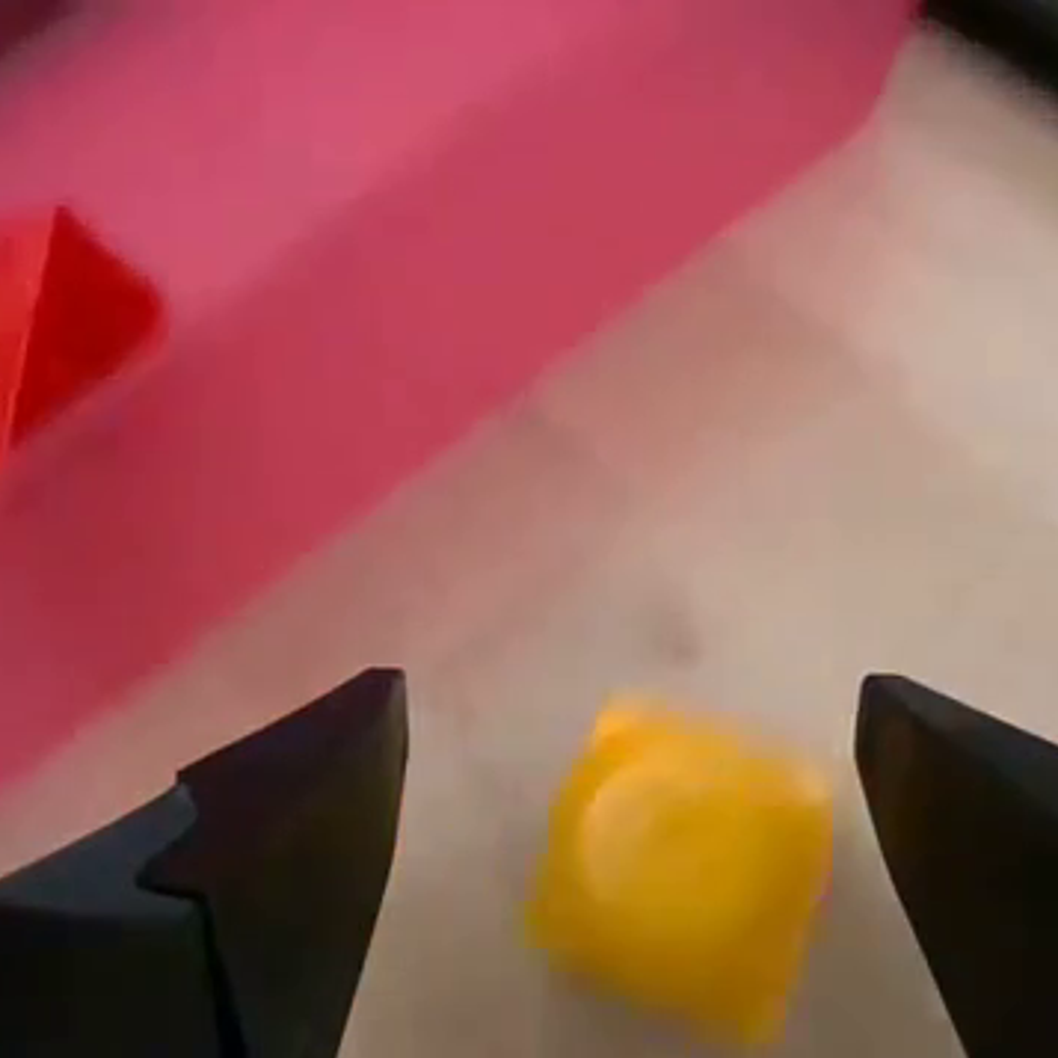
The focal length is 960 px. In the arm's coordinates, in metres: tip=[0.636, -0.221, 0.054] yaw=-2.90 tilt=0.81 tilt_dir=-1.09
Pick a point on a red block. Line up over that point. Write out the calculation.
Red block: pixel (1, 371)
Going straight down, the gripper lands at: (688, 770)
Error right in the picture ≈ -0.111 m
Error up in the picture ≈ 0.065 m
Picture right, in the arm's axes = (cos(yaw), sin(yaw)) = (cos(-2.90), sin(-2.90)) = (-0.971, -0.239)
Picture up, in the arm's axes = (-sin(yaw), cos(yaw)) = (0.239, -0.971)
Move = error right × picture right + error up × picture up = -0.111 × (-0.971, -0.239) + 0.065 × (0.239, -0.971) = (0.123, -0.037) m
Target = tip + move = (0.636, -0.221) + (0.123, -0.037) = (0.759, -0.258) m
Length of the move = √(0.123² + (-0.037)²) = 0.128 m
Already lined up (within 0.02 m)? 0.128 ≥ 0.02, so no
